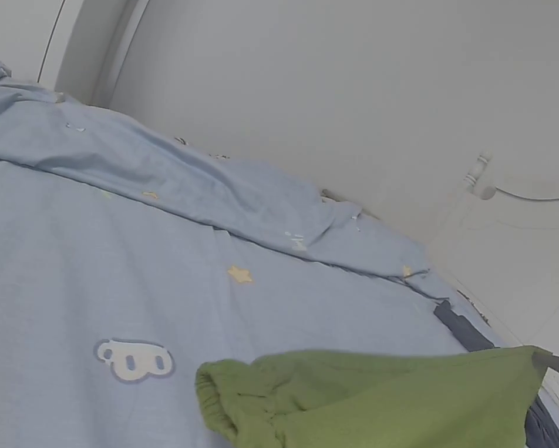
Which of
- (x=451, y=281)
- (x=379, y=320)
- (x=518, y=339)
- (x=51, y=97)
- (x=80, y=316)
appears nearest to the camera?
(x=80, y=316)

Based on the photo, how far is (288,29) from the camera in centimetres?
134.3

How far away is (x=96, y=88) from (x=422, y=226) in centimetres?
161.1

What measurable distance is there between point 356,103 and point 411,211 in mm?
622

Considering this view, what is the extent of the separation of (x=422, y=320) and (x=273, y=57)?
1.30 m

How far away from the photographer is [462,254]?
3.870 feet

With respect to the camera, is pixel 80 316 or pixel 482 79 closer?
pixel 80 316

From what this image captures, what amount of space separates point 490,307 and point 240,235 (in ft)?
3.37

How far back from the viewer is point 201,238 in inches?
15.36

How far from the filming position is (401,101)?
5.415 ft

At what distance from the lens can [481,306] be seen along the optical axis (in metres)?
1.01

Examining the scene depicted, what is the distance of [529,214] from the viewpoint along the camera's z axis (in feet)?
3.23

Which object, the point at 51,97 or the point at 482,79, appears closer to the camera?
the point at 51,97

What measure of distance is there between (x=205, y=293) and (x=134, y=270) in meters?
0.07

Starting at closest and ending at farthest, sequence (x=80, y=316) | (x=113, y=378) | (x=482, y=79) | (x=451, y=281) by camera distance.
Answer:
(x=113, y=378) < (x=80, y=316) < (x=451, y=281) < (x=482, y=79)

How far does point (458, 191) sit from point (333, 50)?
2.862 ft

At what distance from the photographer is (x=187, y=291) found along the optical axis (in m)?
0.27

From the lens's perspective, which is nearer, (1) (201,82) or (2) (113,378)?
(2) (113,378)

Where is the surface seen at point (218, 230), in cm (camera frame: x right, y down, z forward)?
(-8.9, 0.8, 44.5)

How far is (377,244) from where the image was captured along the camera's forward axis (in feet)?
2.29

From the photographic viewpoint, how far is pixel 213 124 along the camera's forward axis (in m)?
1.44

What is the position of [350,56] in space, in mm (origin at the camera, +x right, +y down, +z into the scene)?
(352, -839, 1472)

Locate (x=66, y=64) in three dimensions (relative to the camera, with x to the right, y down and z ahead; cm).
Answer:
(-60.7, -51.3, 76.8)
